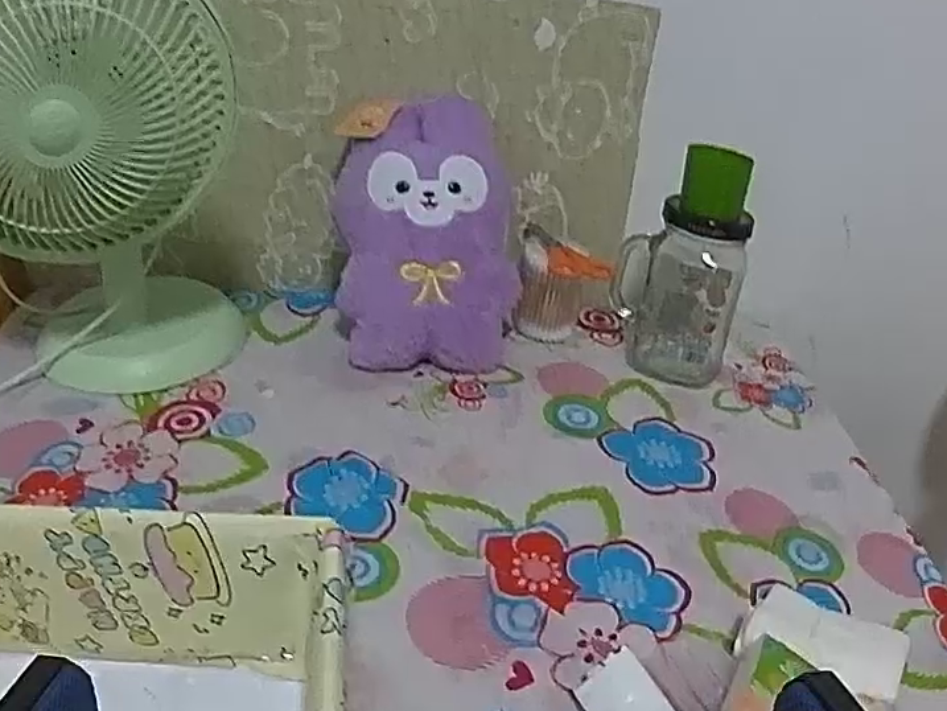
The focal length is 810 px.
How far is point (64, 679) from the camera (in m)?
0.102
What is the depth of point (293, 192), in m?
0.681
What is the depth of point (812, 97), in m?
0.639
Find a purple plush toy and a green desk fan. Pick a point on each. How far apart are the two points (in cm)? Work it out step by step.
Purple plush toy: pixel (429, 287), depth: about 59.0 cm
Green desk fan: pixel (70, 83), depth: about 40.2 cm
Offset across the image: about 22.6 cm
Depth offset = 59.0 - 40.2 = 18.8 cm
Distance = sqrt(offset across the image^2 + depth offset^2) = sqrt(22.6^2 + 18.8^2) = 29.4 cm
